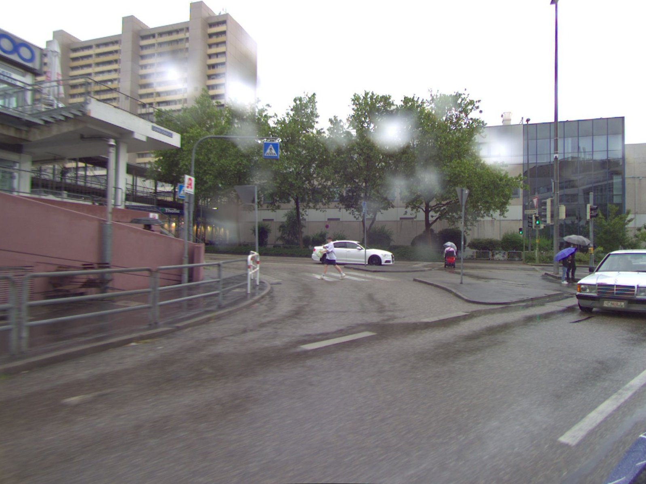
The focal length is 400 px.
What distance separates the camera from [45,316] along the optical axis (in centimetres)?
878

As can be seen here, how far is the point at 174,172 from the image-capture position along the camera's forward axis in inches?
1769

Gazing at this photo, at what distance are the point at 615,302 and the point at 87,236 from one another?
11909mm

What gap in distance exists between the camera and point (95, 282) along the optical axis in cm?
911

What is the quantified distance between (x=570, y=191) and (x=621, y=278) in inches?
2083

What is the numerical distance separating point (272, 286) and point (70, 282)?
582 centimetres

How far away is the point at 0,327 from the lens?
8.04 metres

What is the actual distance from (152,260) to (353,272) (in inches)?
351

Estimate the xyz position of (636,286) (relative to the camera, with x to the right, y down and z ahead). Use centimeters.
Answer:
(631, 85, 794)

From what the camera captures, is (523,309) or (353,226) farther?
(353,226)

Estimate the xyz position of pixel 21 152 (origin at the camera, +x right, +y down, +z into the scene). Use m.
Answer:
(-13.48, -3.87, 18.18)

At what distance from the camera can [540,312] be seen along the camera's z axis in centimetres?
865

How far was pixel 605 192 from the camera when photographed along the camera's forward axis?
42426mm

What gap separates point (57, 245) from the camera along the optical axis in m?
9.19

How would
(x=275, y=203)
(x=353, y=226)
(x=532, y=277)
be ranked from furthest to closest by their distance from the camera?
1. (x=275, y=203)
2. (x=353, y=226)
3. (x=532, y=277)

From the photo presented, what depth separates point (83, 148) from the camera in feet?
58.0

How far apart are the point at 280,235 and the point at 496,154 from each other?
2721 centimetres

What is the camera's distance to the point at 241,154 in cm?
3807

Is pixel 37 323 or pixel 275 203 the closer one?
pixel 37 323

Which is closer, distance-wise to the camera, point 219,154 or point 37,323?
point 37,323

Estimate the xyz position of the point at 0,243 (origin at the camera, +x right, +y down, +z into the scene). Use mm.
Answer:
(-6421, 36, 8113)

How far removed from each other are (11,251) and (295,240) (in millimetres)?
41339

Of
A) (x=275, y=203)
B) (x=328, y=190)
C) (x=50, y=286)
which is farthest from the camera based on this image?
(x=275, y=203)
